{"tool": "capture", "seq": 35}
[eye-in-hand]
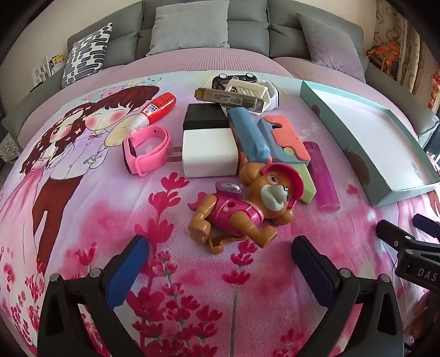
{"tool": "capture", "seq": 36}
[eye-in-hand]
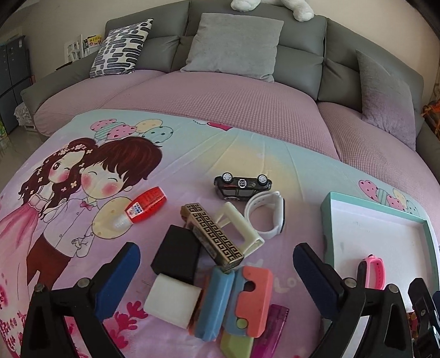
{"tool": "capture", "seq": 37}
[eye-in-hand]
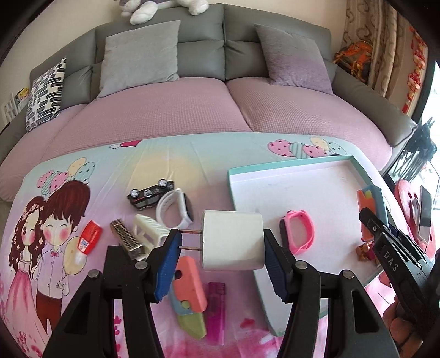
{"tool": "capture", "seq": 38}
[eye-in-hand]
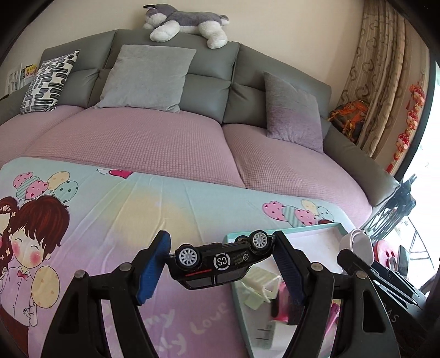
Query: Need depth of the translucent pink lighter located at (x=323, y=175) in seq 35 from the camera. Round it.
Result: It's 5 inches away.
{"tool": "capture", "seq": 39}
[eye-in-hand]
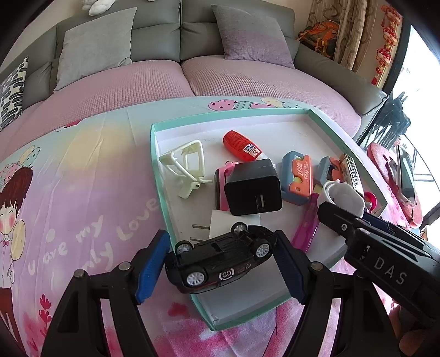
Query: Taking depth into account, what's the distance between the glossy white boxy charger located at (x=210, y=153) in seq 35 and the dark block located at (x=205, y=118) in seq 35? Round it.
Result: Just about 2 inches.
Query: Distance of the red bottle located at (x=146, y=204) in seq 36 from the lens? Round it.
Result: 8 inches from the camera.
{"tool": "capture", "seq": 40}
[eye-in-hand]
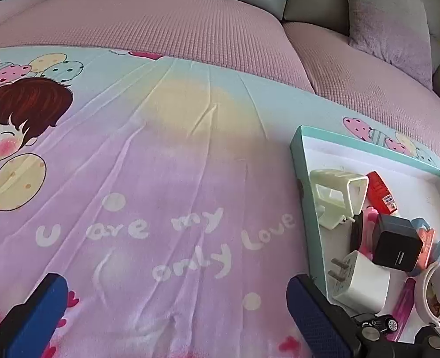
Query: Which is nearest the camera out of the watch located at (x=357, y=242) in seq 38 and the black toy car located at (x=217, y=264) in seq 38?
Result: the black toy car
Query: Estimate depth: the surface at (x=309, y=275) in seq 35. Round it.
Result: About 3 inches from the camera.
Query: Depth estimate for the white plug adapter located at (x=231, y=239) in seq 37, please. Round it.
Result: About 4 inches.
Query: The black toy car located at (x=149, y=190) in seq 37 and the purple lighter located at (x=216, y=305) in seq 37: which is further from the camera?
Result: The black toy car is further.
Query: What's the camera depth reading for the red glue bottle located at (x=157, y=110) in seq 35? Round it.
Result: 7 inches, roughly.
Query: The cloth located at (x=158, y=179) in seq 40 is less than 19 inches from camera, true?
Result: Yes.
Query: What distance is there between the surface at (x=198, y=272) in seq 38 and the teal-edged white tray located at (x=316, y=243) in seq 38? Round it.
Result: Around 12 inches, point to point.
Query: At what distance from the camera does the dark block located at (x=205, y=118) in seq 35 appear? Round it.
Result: It's about 6 inches away.
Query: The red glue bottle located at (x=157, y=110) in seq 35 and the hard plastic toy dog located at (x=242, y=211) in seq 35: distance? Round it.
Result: ~7 inches
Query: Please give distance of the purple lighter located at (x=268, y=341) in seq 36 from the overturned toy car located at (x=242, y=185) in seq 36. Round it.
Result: roughly 7 inches
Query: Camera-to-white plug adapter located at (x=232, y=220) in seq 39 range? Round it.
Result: I'd say 5 inches.
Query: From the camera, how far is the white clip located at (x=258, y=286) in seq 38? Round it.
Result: Roughly 6 inches.
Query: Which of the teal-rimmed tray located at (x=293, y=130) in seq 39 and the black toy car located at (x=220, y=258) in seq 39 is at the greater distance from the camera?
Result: The teal-rimmed tray is the more distant one.
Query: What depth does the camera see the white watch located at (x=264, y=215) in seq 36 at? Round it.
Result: 9 inches, roughly.
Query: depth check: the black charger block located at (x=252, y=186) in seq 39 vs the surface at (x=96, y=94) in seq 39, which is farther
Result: That's the surface at (x=96, y=94) in seq 39.
